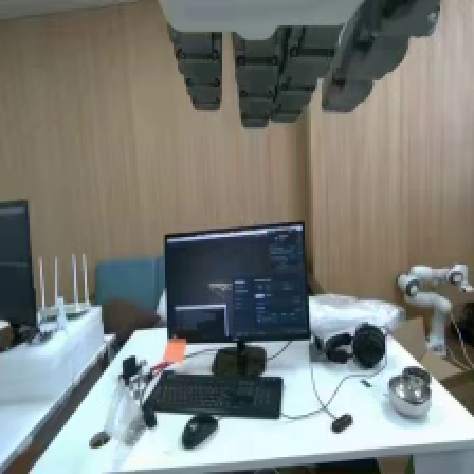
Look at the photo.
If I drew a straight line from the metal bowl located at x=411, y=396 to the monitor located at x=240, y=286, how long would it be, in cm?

Around 59.3 centimetres.

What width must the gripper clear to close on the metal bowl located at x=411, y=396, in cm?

Around 10.6 centimetres.

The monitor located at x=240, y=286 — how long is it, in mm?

Around 523 millimetres.

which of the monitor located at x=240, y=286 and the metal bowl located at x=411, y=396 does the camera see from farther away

The monitor.

